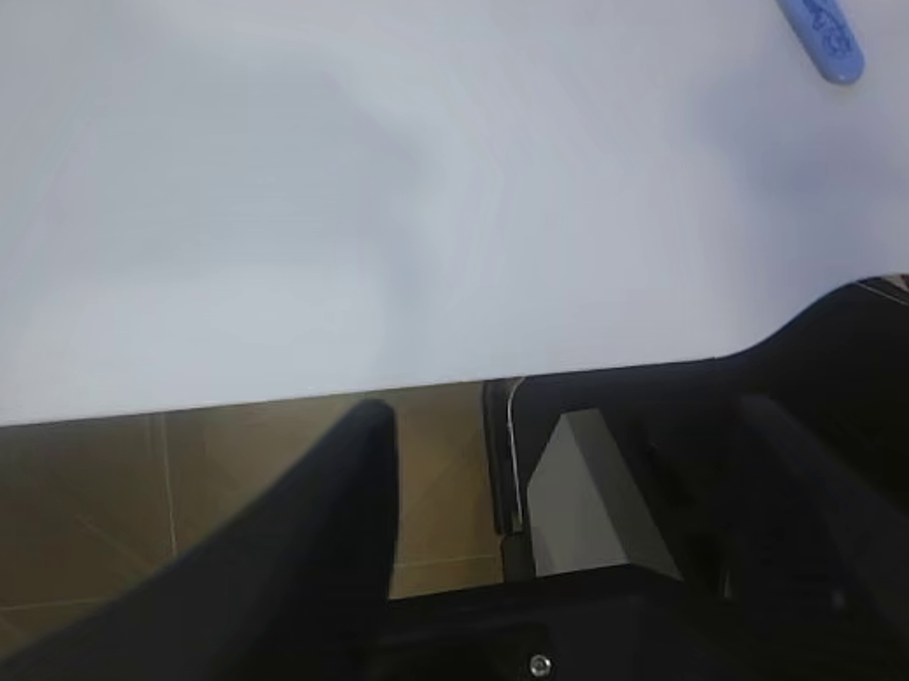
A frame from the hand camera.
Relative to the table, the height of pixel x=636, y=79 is 0.0 centimeters.
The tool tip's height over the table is 18.2 centimeters.
